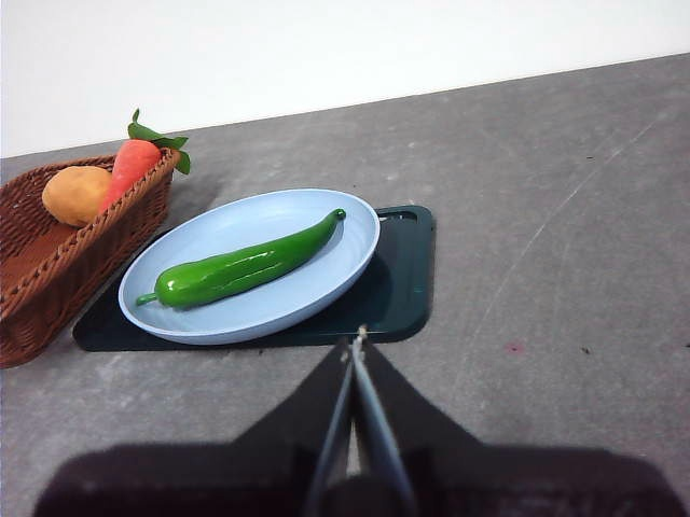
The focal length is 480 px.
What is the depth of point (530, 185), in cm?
42.3
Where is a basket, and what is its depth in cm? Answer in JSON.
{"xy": [54, 263], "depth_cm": 34.7}
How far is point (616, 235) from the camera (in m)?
0.343
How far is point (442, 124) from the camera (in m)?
0.589
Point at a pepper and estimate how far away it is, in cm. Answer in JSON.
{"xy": [199, 282], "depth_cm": 34.5}
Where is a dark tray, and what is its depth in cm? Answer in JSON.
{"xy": [389, 298], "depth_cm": 33.2}
